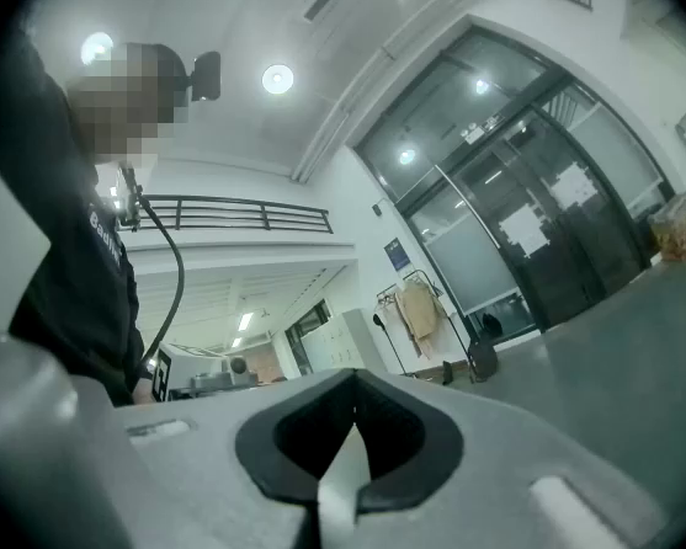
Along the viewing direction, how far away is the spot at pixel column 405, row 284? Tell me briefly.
The distance from the camera to the spot at pixel column 405, row 284 is 2.38 metres.
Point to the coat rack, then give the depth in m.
column 419, row 307, 2.22 metres
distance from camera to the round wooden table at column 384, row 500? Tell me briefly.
I don't see the round wooden table anywhere in the frame.
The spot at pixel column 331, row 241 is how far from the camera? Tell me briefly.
The spot at pixel column 331, row 241 sits 3.00 metres from the camera.
